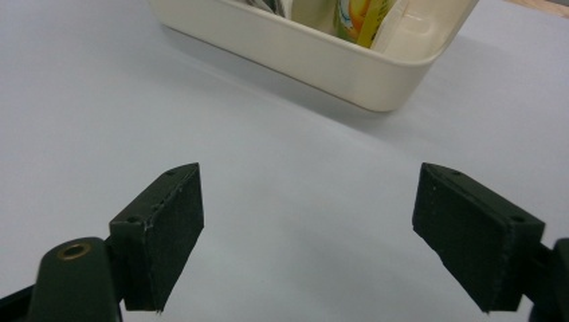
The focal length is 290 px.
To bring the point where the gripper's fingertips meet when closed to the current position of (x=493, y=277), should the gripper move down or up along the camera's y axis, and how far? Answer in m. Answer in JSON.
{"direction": "down", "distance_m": 0.021}

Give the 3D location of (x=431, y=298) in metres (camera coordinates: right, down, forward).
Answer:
(0.070, 0.066, 0.137)

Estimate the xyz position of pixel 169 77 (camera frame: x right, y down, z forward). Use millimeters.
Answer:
(-83, -60, 210)

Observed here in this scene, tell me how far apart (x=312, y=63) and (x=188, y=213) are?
0.429 ft

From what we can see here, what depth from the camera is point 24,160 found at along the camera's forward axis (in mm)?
169

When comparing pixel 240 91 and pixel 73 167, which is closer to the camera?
pixel 73 167

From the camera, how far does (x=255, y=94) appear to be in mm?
204

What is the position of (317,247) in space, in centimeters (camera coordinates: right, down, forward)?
(1.7, 4.4, 14.8)

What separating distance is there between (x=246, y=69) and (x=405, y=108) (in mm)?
118

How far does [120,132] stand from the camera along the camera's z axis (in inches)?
7.18

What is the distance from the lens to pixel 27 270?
5.39 inches

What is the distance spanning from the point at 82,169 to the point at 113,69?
0.282ft

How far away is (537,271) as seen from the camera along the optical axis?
63mm

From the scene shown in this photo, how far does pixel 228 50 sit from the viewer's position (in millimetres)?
218

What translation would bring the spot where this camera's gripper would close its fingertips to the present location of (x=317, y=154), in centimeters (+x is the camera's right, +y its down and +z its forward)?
(1.2, -1.0, 6.7)

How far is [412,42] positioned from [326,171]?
0.14m

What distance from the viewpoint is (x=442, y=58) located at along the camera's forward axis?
0.23 metres

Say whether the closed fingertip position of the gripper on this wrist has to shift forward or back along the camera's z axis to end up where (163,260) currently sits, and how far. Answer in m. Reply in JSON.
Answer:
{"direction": "back", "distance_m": 0.043}

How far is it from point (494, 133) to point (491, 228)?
0.524ft

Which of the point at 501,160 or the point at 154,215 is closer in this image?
the point at 154,215

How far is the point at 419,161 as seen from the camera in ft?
0.59

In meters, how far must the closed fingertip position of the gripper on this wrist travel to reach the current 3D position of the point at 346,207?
0.06

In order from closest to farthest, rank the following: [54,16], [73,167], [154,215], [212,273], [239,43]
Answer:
[154,215] < [212,273] < [73,167] < [239,43] < [54,16]

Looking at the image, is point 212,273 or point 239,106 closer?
point 212,273

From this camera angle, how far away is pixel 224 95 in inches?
7.96

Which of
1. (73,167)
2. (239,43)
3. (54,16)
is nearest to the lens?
(73,167)
